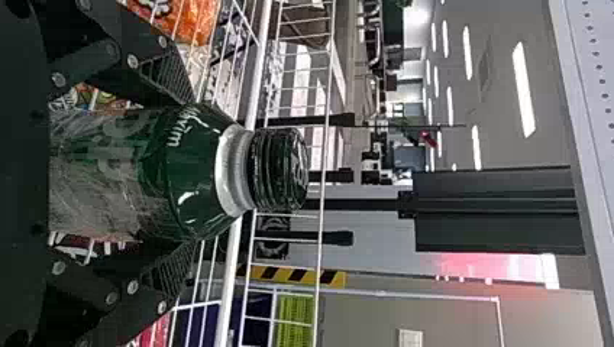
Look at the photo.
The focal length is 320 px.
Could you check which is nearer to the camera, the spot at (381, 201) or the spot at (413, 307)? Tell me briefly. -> The spot at (381, 201) is closer.
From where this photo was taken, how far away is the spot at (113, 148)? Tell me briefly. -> Estimated at 13 cm.
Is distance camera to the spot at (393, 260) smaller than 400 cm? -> Yes.
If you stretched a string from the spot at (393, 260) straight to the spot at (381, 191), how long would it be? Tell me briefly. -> I get 44 cm.
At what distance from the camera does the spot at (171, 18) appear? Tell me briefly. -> Roughly 43 cm.
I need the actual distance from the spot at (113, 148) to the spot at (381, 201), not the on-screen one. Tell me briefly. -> It comes to 118 cm.
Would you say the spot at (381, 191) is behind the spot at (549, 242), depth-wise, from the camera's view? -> Yes.
